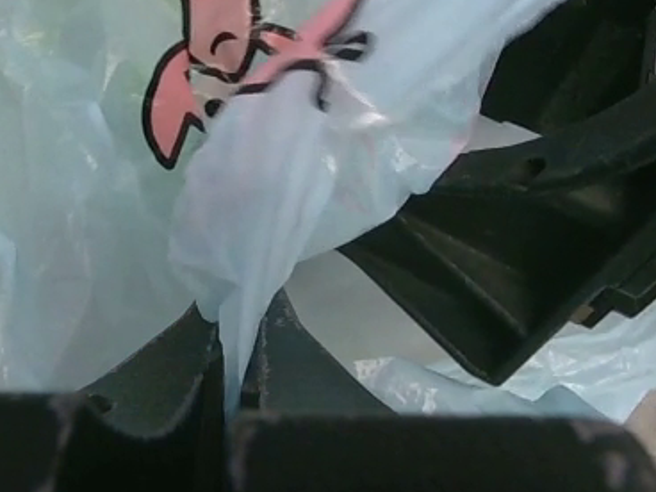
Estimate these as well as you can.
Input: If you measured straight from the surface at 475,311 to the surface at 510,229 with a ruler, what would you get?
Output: approx. 2.7 centimetres
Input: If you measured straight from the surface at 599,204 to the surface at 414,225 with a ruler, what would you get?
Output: approx. 4.6 centimetres
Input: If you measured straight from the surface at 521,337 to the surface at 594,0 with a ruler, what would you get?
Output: approx. 10.7 centimetres
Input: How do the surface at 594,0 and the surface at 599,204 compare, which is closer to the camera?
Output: the surface at 599,204
